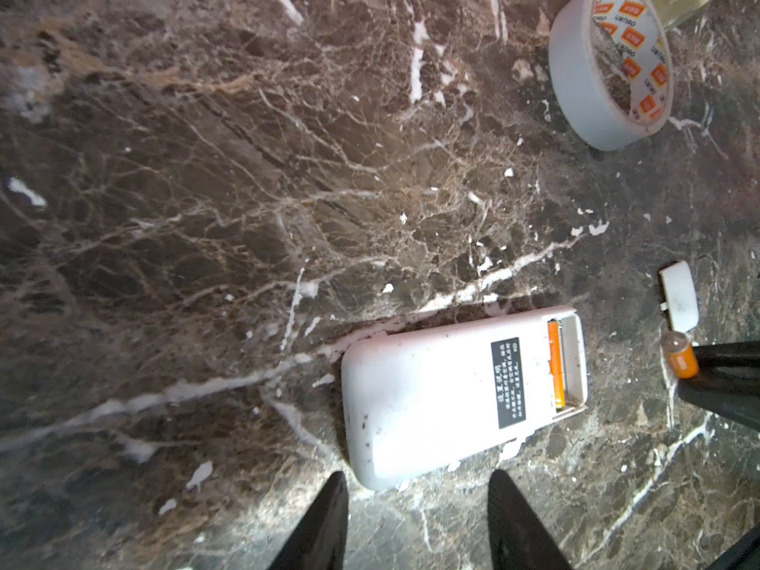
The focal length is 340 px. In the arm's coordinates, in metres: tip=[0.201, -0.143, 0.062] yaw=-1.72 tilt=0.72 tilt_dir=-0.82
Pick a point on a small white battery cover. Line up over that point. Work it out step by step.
Small white battery cover: pixel (679, 298)
Going straight down, the gripper lands at: (363, 447)
Offset right in the image ≈ 0.250 m
Offset up in the image ≈ 0.060 m
Image right, in the arm's axes = (cos(yaw), sin(yaw)) = (cos(-1.72), sin(-1.72)) = (-0.149, -0.989)
Image up, in the arm's axes = (-sin(yaw), cos(yaw)) = (0.989, -0.149)
Move = offset right * image right + offset up * image up = 0.250 * (-0.149, -0.989) + 0.060 * (0.989, -0.149) = (0.022, -0.256) m
Goal = tip + move = (0.201, -0.143) + (0.022, -0.256) = (0.223, -0.399) m
Distance to move = sqrt(0.022^2 + (-0.256)^2) = 0.257 m
Lined up already (within 0.02 m)? 0.257 >= 0.02, so no
